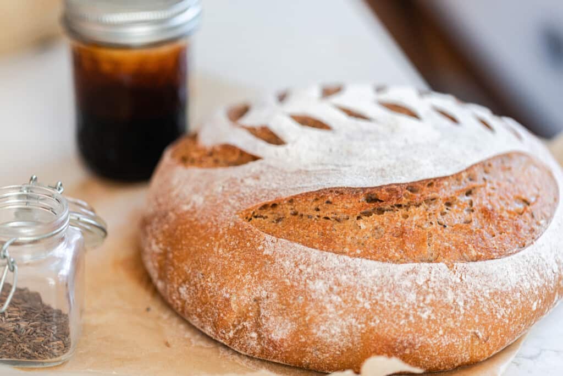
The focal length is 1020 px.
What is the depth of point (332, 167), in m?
0.44
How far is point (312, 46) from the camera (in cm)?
69.4
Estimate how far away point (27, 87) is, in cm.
60.2
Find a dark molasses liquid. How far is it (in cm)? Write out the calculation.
Location: (128, 107)
Edge pixels: (112, 179), (143, 48)
Size in the image = √((143 - 112)² + (179 - 48)²) = 135 px
Real size ≈ 7.0 cm
Depth = focal length × real size / size in the image = 1020 × 7.0 / 135 = 52.9 cm
